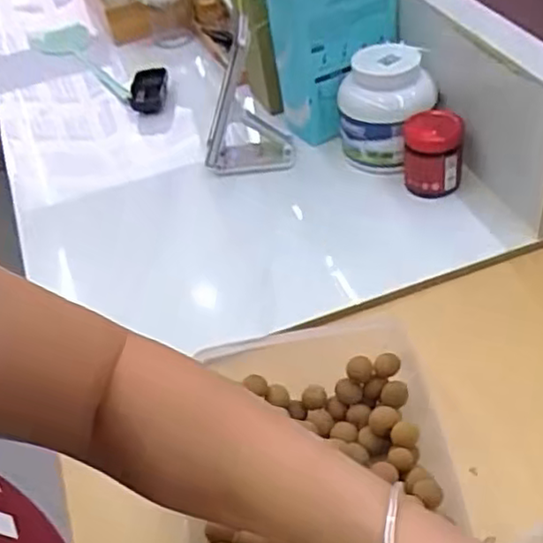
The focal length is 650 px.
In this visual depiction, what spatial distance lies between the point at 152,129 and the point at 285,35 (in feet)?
0.892

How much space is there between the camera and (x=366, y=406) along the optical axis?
0.555 meters

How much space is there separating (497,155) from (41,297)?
691 mm

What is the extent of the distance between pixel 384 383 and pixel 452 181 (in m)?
0.339

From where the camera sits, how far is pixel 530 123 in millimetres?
788

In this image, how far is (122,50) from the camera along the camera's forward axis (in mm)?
1276

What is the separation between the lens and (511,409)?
1.836 ft

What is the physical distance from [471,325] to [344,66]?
40.4 cm

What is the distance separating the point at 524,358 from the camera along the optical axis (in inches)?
22.75

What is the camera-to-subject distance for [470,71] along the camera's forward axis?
0.794m

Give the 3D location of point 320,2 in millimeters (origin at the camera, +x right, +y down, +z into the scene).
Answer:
(62, -287, 795)

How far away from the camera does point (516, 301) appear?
0.623 m

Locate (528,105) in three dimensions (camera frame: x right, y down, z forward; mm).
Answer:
(299, -184, 767)

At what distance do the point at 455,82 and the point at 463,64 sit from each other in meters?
0.035

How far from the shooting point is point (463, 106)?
845mm

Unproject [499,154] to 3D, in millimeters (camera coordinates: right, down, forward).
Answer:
(303, -147, 868)

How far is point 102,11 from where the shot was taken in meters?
1.220
